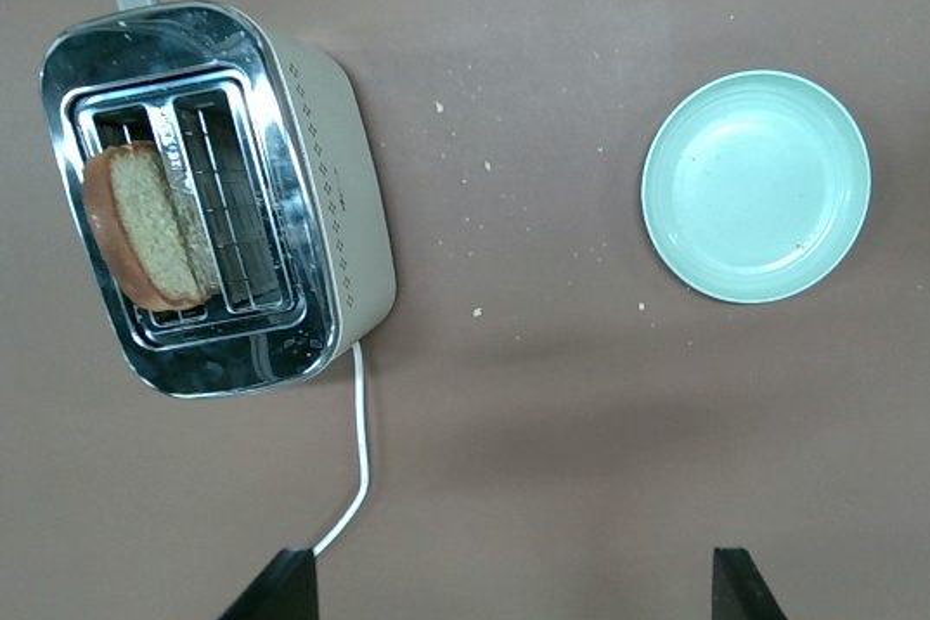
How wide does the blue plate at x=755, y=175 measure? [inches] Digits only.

8

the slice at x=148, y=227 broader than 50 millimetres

Yes.

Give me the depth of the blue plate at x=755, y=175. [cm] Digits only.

59

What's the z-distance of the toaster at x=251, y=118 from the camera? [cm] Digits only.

41

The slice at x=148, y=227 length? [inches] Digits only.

4

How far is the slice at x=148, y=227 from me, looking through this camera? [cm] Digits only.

40

